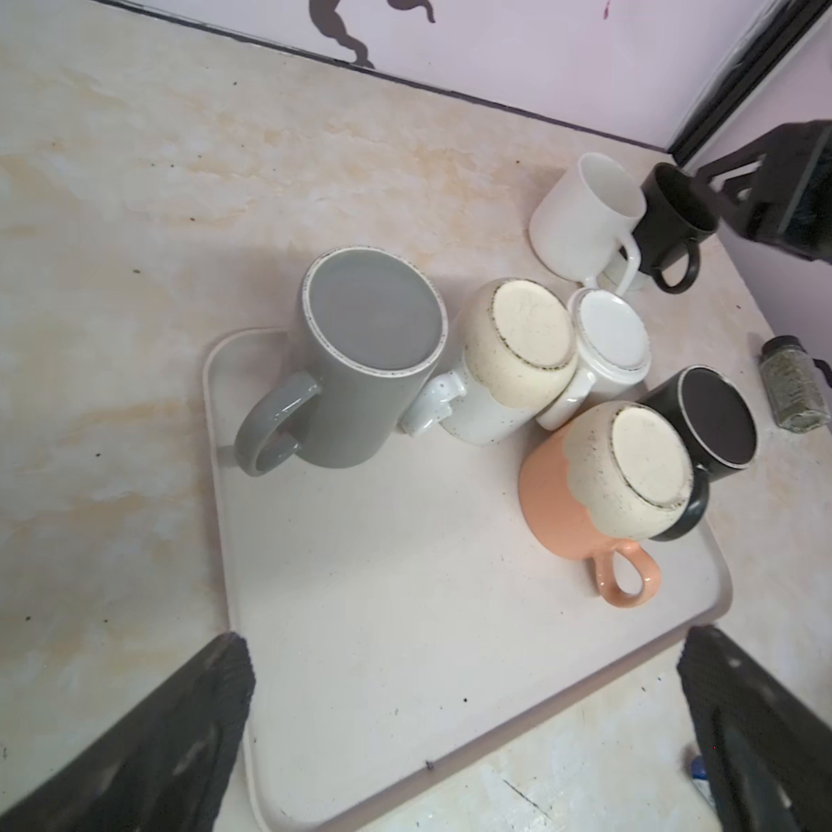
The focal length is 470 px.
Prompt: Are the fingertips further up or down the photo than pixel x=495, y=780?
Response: up

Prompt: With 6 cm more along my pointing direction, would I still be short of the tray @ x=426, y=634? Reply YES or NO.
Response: YES

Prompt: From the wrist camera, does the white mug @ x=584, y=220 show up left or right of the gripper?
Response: right

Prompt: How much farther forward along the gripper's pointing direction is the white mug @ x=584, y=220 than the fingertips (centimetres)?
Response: 40.3

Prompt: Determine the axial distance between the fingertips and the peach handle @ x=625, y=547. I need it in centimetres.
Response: 17.6

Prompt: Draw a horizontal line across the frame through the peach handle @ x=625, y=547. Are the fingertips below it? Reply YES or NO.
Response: YES

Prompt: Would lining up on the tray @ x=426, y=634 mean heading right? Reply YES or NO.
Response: NO

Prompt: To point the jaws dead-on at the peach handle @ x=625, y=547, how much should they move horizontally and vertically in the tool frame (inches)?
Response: 4.4 right, 5.5 down

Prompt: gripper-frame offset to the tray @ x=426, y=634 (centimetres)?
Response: 2.1 left, 16.3 down, 13.4 forward

